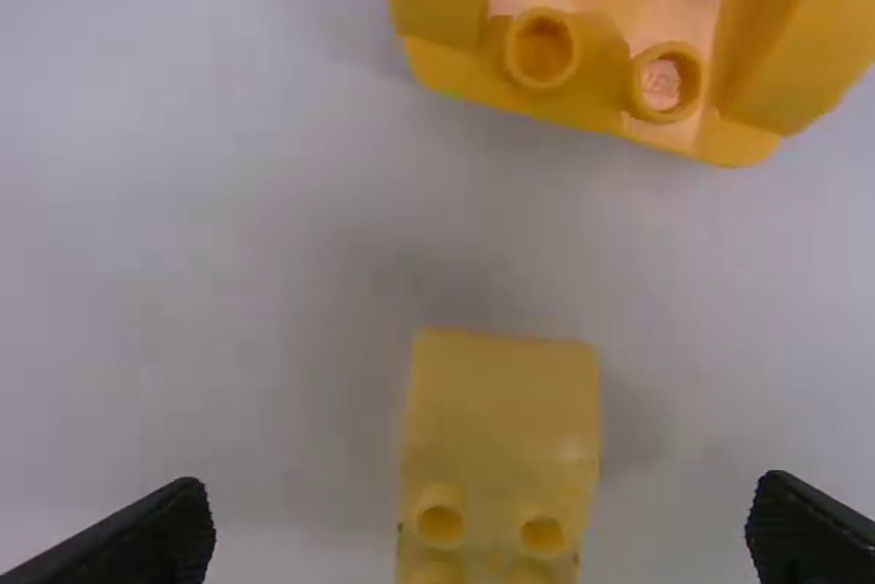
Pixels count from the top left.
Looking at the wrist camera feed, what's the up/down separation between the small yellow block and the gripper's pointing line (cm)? 1.2 cm up
